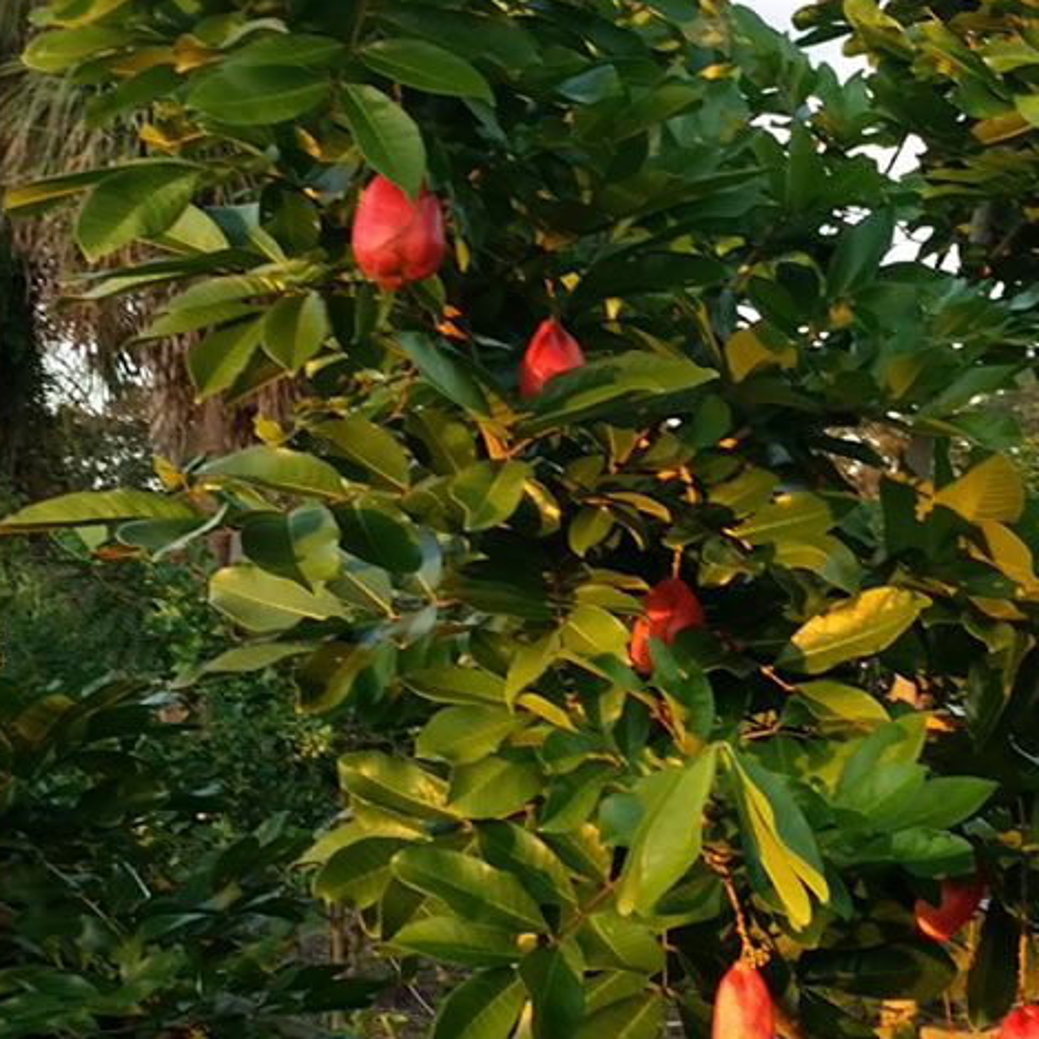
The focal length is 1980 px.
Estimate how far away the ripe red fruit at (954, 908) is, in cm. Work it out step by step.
Edges: (921, 933), (982, 879)
Real size: about 7.3 cm
Size in the image = sqrt((982 - 921)^2 + (933 - 879)^2) = 81 px
Distance = focal length * real size / size in the image = 1980 * 7.3 / 81 = 178.4 cm
